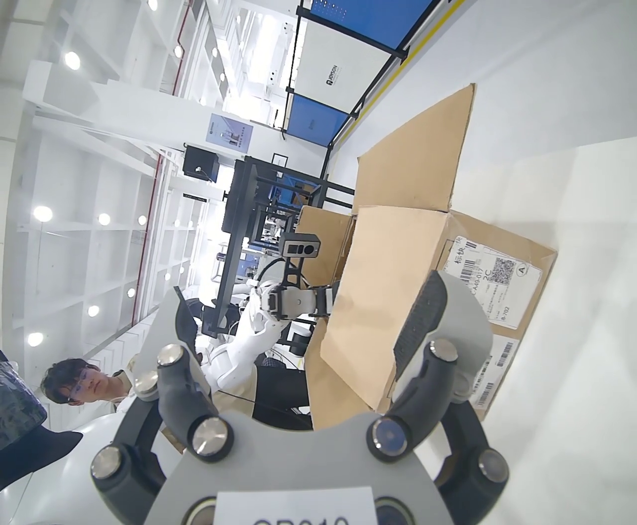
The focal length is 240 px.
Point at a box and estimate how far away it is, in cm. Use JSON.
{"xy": [408, 232], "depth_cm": 26.1}
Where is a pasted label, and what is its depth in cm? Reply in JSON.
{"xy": [503, 283], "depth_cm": 24.4}
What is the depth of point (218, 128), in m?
3.447
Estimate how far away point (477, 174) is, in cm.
39.7
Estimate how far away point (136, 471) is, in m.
0.060
